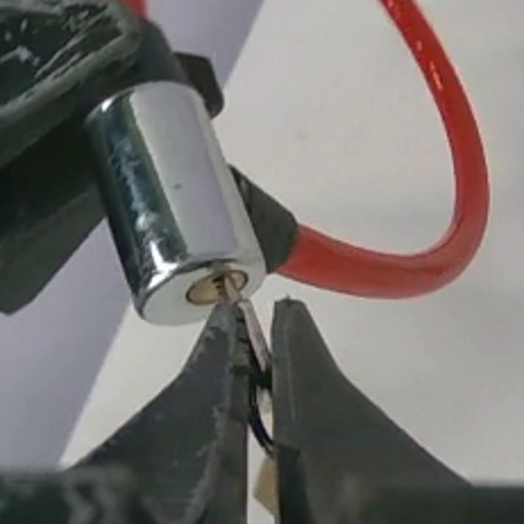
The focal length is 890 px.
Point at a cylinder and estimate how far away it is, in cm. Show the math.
Pixel: (175, 212)
Endpoints: (109, 222), (232, 181)
Size in the image = √((232 - 109)² + (222 - 181)²) = 130 px
Physical size ≈ 2.4 cm
Depth = focal length × physical size / size in the image = 890 × 2.4 / 130 = 16.4 cm
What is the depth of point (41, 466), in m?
0.790
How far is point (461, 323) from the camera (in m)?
0.391
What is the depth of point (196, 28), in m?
0.850
